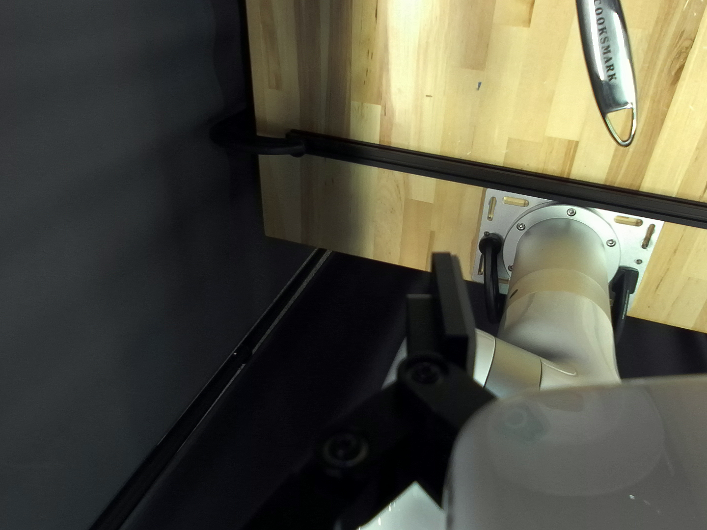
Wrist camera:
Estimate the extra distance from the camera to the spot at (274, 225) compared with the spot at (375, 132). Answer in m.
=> By about 0.119 meters.
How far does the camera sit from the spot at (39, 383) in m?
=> The spot at (39, 383) sits about 0.525 meters away.
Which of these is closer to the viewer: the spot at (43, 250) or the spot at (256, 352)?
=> The spot at (43, 250) is nearer the lens.
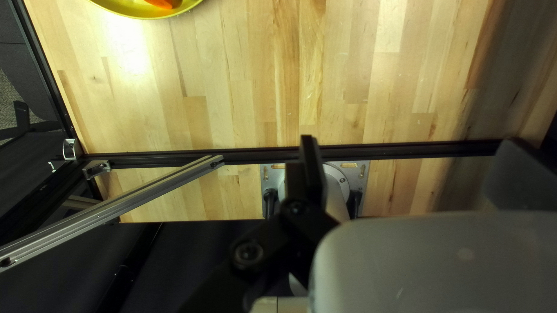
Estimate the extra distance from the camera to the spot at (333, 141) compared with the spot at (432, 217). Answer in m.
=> By about 0.430 meters.
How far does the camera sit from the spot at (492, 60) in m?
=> The spot at (492, 60) sits about 0.440 meters away.
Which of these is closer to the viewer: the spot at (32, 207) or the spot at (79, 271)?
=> The spot at (32, 207) is nearer the lens.
